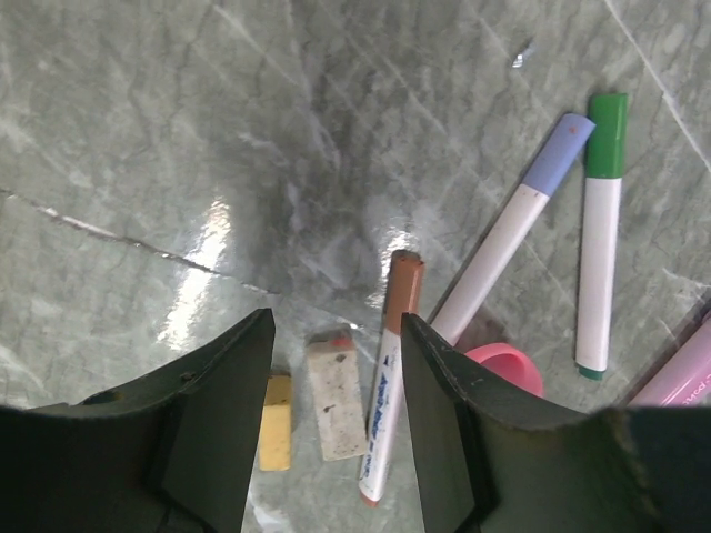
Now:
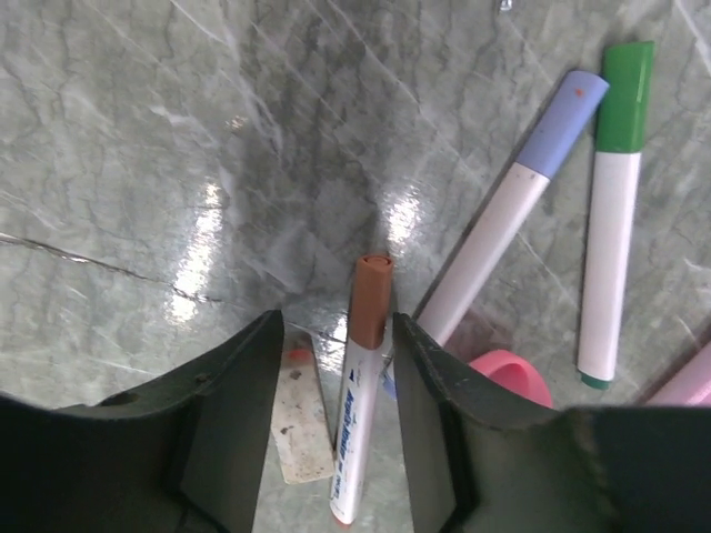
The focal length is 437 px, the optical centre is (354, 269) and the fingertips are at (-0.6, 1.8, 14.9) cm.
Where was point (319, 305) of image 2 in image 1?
[360, 300]
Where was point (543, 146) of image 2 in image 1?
[544, 170]
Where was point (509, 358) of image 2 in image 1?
[505, 349]
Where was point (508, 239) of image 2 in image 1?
[514, 246]
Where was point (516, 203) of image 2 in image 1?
[522, 216]
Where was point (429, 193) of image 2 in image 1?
[454, 208]
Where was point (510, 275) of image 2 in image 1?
[519, 278]
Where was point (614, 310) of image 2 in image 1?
[605, 311]
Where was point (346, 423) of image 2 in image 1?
[378, 405]
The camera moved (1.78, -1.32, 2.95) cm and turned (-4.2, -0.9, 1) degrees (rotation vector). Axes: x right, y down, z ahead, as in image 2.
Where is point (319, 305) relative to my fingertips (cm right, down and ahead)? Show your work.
In image 1: (360, 300)
Lens distortion: small
Corrected for the turn = (360, 300) rotated by (4.2, 0.9, -1) degrees = (367, 268)
Parallax in x = 367 - 319 = 48 px
Pixels from centre = 367 - 354 = 13 px
Depth = (focal length × move right - pixels from centre × move ahead) / parallax = (437 × 1.78 - 13 × 2.95) / 48 = (777.86 - 38.35) / 48 = 739.51 / 48 = 15.4 cm
Right of the camera = (x - centre x) × depth / focal length = (319 - 354) × 15.4 / 437 = -1.2 cm
Down from the camera = (y - centre y) × depth / focal length = (305 - 269) × 15.4 / 437 = 1.3 cm
From the fingertips = (right, down, depth) - fingertips = (-1.2, 1.3, 15.4) - (-0.6, 1.8, 14.9) = (-0.6, -0.5, 0.5) cm
Would the fingertips close on that exact spot? maybe
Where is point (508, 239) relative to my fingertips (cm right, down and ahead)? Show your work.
In image 1: (514, 246)
Lens distortion: small
Corrected for the turn = (514, 246) rotated by (4.2, 0.9, -1) degrees = (522, 211)
Parallax in y = 211 - 239 = -28 px
Pixels from centre = 211 - 269 = -58 px
Depth = (focal length × move down - pixels from centre × move ahead) / parallax = (437 × (-1.32) - (-58) × 2.95) / (-28) = (-576.84 - (-171.1)) / (-28) = -405.74 / (-28) = 14.5 cm
Right of the camera = (x - centre x) × depth / focal length = (508 - 354) × 14.5 / 437 = 5.1 cm
Down from the camera = (y - centre y) × depth / focal length = (239 - 269) × 14.5 / 437 = -1.0 cm
From the fingertips = (right, down, depth) - fingertips = (5.1, -1.0, 14.5) - (-0.6, 1.8, 14.9) = (5.7, -2.8, -0.4) cm
Would the fingertips close on that exact spot? no
